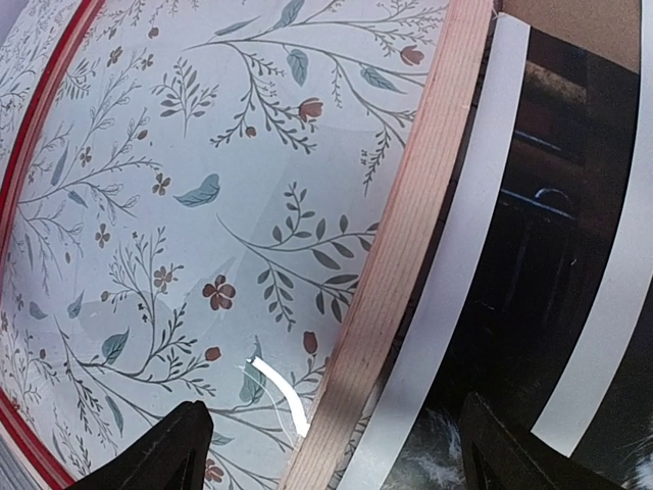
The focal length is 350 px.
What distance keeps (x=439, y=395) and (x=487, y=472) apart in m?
0.04

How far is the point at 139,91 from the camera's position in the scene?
18.3 cm

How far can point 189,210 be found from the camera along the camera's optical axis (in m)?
0.16

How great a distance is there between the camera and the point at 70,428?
0.18 metres

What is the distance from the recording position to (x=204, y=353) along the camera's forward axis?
153 mm

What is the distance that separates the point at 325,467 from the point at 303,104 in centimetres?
15.4

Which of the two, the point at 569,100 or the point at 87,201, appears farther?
the point at 87,201

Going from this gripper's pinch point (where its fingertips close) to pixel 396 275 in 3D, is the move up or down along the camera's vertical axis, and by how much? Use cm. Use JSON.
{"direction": "up", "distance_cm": 4.2}

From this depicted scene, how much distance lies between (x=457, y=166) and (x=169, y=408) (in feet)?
0.58

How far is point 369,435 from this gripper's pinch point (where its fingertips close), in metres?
0.04

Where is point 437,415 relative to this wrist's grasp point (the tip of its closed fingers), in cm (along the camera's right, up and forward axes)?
(4.0, -1.3, 2.4)

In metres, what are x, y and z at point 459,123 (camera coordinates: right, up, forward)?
(0.047, 0.043, 0.113)

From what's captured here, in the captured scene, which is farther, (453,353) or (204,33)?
(204,33)

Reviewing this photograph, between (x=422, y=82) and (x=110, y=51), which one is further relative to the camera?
(x=110, y=51)

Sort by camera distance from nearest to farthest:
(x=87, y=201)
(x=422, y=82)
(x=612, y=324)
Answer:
(x=612, y=324)
(x=422, y=82)
(x=87, y=201)

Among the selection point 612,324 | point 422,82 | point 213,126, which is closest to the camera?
point 612,324

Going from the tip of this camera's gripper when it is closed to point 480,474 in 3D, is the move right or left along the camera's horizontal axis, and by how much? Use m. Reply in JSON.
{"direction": "right", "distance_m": 0.043}

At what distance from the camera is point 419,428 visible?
4.64 inches

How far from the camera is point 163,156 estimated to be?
170mm

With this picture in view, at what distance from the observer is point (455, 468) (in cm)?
11.3

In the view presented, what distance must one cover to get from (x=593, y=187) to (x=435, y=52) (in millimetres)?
86

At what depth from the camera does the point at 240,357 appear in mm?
148

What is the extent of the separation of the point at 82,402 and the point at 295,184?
20.3cm

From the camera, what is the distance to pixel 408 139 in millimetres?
131

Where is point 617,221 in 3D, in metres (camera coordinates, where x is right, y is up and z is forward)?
(0.115, 0.009, 0.105)

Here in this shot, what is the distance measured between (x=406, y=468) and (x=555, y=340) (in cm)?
7.7

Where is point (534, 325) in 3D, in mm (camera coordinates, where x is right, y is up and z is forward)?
(76, -31, 112)
